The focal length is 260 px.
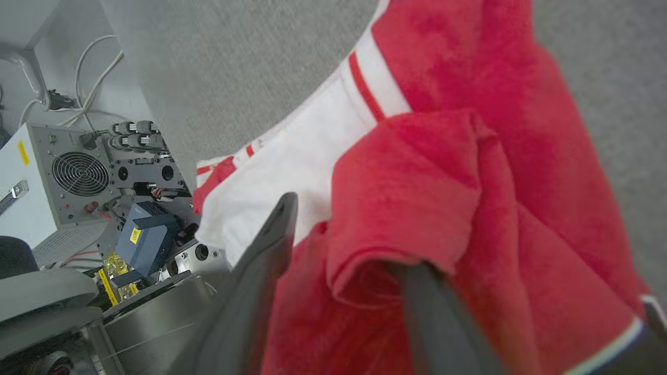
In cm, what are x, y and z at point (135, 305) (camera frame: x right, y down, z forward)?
(-22.3, 13.8, 28.1)

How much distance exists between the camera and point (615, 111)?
81 millimetres

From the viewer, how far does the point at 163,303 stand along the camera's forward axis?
11.61 inches

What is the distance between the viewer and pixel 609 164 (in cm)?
8.4

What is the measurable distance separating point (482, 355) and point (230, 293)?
6.1 centimetres

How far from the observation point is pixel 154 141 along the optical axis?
0.397m

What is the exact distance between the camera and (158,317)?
28.6 centimetres

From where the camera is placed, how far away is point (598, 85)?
82 mm

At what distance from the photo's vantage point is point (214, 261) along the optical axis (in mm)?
384

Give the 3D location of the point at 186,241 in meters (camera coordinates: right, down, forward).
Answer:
(-0.235, 0.091, 0.410)

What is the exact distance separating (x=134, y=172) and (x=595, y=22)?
20.39 inches

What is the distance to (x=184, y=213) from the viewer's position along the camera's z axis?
1.344ft

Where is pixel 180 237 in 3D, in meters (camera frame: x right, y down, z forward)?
(-0.246, 0.086, 0.411)

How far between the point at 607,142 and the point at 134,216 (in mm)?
511

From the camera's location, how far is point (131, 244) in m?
0.380
